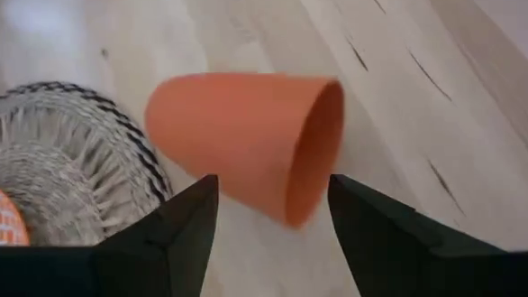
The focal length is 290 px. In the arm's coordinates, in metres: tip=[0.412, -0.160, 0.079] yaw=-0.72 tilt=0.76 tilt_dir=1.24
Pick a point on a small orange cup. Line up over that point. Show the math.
Small orange cup: at (248, 143)
Going straight down, the gripper lands at: (283, 191)
Error right in the image: about -0.013 m
Error up in the image: about 0.021 m
Image right, in the arm's axes = (cos(yaw), sin(yaw)) = (cos(-0.72), sin(-0.72)) = (0.752, -0.659)
Image up, in the arm's axes = (-sin(yaw), cos(yaw)) = (0.659, 0.752)
Move = error right * image right + error up * image up = -0.013 * (0.752, -0.659) + 0.021 * (0.659, 0.752) = (0.004, 0.024) m
Target = tip + move = (0.412, -0.160) + (0.004, 0.024) = (0.416, -0.136) m
Length of the move = sqrt(0.004^2 + 0.024^2) = 0.024 m
Lined up before moving (within 0.02 m)? 0.024 >= 0.02, so no
